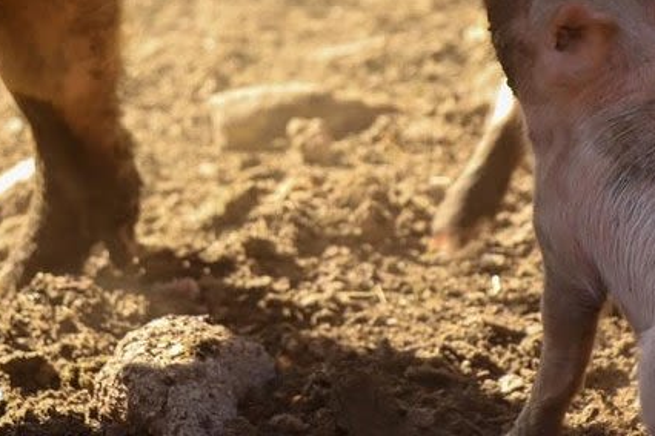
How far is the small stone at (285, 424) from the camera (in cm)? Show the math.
Edges: (268, 425), (308, 425)
Physical size ≈ 7.0 cm
Apparent size = 308 - 268 = 40 px
Focal length ≈ 1770 px
Distance = focal length * physical size / apparent size = 1770 * 7.0 / 40 = 309.8 cm
